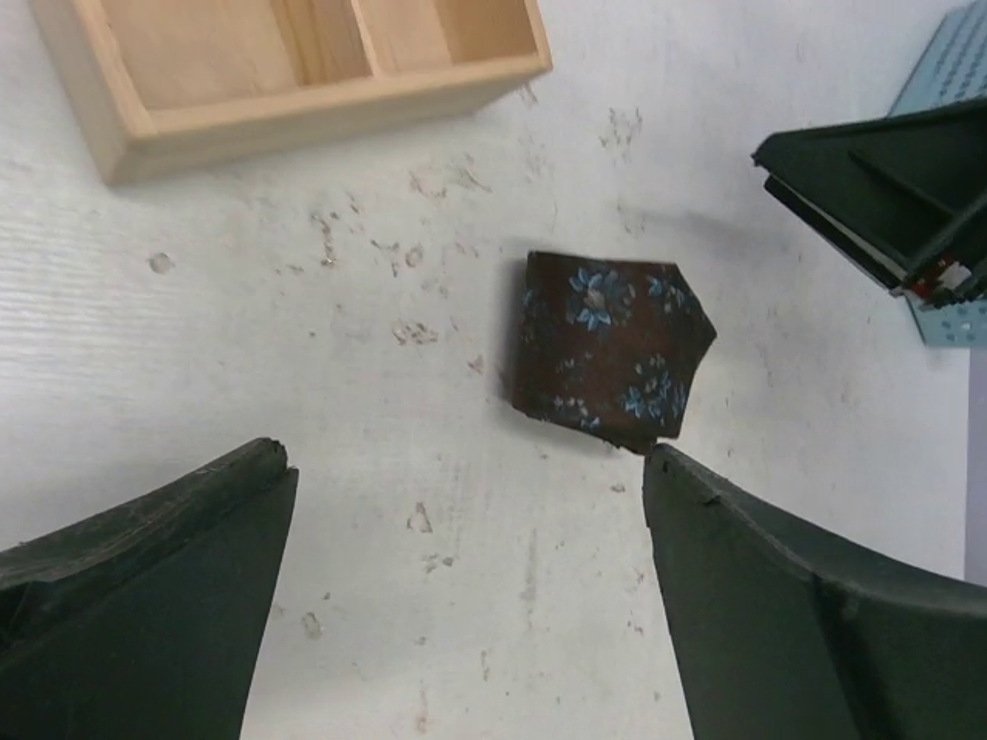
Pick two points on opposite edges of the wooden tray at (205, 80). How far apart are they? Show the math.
Actual span ≈ 15.2 cm
Edge pixels: (68, 91), (506, 91)
Span in pixels = 506 - 68 = 438 px
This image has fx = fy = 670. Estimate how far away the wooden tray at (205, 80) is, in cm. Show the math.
Distance from the camera = focal length * actual span / span in pixels = 670 * 15.2 / 438 = 23.3 cm
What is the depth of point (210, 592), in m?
0.107
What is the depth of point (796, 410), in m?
0.466
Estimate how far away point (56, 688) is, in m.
0.070
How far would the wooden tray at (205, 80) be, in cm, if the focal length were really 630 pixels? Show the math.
Distance from the camera = focal length * actual span / span in pixels = 630 * 15.2 / 438 = 21.9 cm
